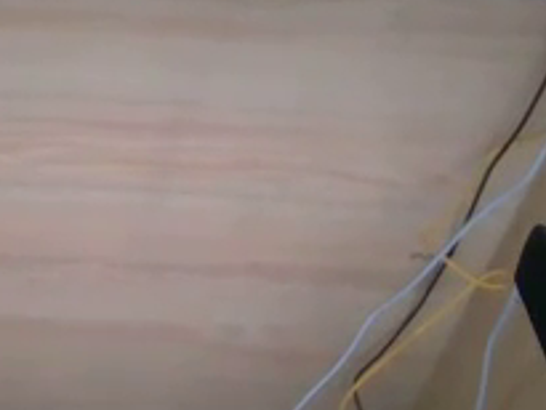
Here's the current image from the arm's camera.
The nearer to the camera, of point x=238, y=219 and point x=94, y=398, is point x=238, y=219.
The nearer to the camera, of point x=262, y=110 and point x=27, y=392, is point x=262, y=110.
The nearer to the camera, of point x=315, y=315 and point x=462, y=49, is point x=462, y=49.
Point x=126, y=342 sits 1.110 metres from the camera.
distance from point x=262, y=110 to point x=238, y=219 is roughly 0.144 metres
